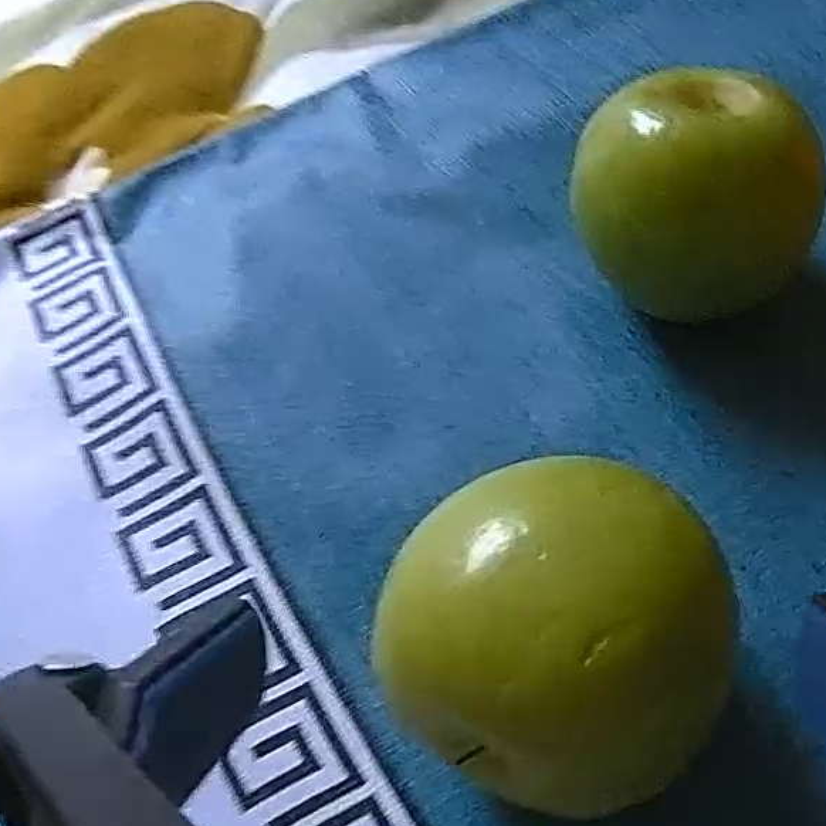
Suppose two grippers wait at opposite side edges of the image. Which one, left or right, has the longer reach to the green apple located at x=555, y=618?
left

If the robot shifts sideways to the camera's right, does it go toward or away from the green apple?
toward

